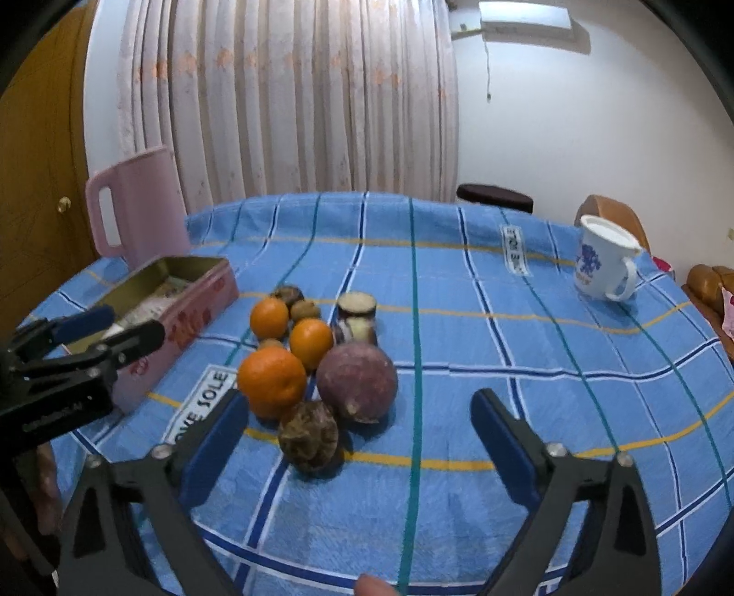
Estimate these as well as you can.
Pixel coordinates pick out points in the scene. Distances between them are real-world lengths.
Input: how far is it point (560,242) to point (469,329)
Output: 27.5 centimetres
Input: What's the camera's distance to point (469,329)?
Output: 24.2 centimetres
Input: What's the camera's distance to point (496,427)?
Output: 8.3 centimetres
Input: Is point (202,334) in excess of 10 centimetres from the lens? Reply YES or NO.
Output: YES
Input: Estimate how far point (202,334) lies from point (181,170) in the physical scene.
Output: 96.5 centimetres
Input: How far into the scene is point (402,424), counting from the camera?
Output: 16.7 centimetres
